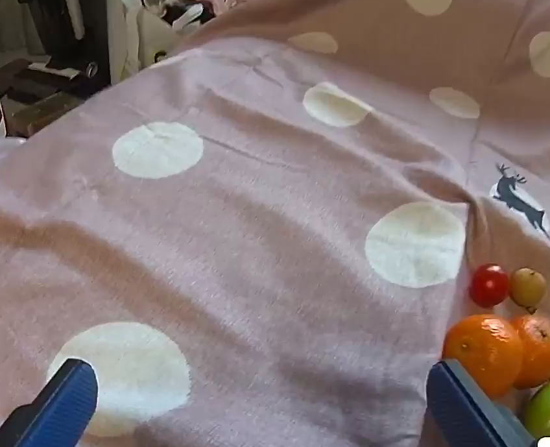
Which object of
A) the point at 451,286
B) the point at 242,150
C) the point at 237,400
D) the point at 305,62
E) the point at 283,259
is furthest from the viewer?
the point at 305,62

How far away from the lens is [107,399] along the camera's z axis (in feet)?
0.455

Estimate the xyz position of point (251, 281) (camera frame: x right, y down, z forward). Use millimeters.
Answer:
(-11, 29, 196)

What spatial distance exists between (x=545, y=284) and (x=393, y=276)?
0.391 ft

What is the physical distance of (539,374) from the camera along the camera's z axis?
16.1 centimetres

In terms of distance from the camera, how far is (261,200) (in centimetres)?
23.2

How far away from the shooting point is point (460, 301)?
0.682 feet

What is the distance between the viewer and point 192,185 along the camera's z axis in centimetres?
23.3

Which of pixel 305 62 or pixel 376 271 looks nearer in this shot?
pixel 376 271

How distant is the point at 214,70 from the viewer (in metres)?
0.320

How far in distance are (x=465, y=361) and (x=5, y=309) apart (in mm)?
218

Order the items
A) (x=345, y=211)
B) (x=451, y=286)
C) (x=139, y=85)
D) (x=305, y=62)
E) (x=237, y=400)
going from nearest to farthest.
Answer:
(x=237, y=400) < (x=451, y=286) < (x=345, y=211) < (x=139, y=85) < (x=305, y=62)

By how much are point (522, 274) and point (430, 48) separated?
13.32 inches

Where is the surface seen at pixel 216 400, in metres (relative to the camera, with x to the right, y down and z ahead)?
(-0.024, 0.072, 0.151)

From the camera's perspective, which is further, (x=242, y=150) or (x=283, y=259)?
(x=242, y=150)

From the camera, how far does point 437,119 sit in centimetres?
34.1

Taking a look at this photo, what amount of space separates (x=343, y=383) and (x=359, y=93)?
0.257m

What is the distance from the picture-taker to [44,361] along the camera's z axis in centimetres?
14.6

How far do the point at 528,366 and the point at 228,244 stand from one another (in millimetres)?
170

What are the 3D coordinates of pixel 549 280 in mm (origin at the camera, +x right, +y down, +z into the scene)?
(184, 35, 219)

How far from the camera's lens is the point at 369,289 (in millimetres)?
192

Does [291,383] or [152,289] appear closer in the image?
[291,383]

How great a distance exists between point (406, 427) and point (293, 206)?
0.138 metres
